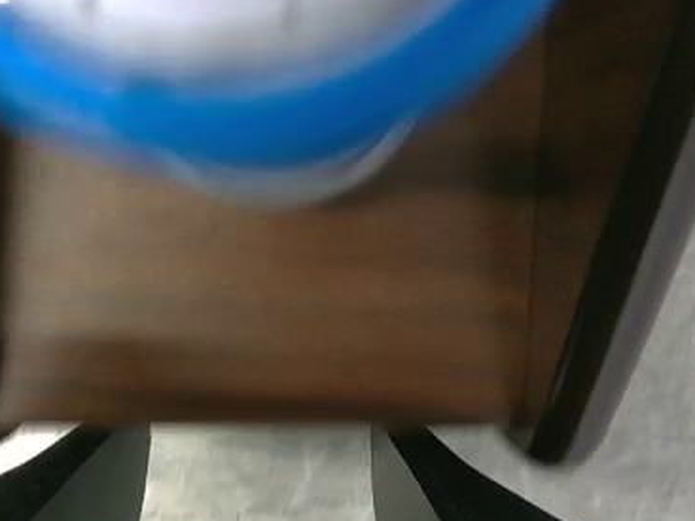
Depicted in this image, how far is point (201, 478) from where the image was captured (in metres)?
0.18

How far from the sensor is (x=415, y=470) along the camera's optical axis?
0.10 meters

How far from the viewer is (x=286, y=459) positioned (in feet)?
0.59

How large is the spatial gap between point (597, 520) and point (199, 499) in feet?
0.33

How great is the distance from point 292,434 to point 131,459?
0.175 ft

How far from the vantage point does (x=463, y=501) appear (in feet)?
0.30

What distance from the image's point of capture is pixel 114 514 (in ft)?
0.39

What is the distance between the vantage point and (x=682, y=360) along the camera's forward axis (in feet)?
0.61

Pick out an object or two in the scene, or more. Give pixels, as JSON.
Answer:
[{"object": "wooden organiser", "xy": [267, 292]}]

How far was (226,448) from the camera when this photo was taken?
0.18 m

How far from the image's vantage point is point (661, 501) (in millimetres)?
190

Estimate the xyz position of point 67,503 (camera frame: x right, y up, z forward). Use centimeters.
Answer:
(-3.8, -3.2, 9.4)

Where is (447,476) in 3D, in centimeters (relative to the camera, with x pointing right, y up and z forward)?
(1.4, -2.9, 10.0)
